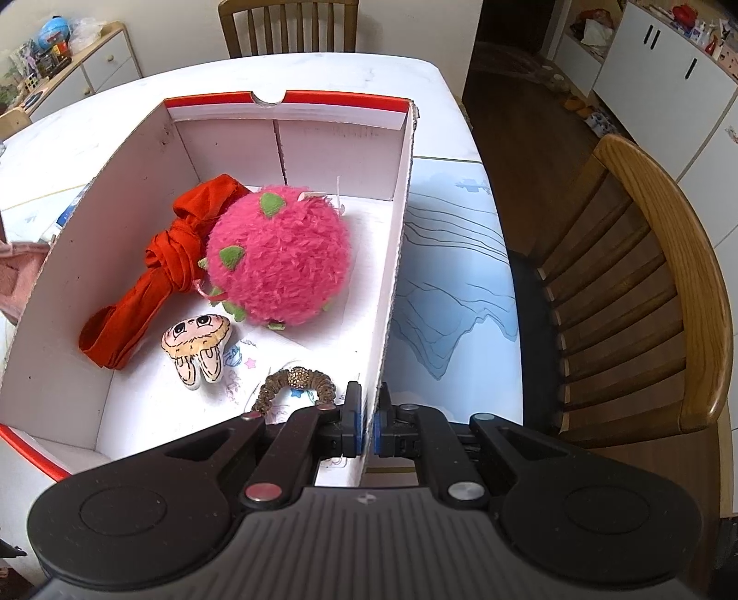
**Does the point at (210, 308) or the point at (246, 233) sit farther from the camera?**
the point at (210, 308)

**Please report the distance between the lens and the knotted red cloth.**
196 mm

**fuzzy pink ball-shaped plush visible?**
yes

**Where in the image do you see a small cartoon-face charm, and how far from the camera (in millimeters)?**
(199, 346), 186 mm

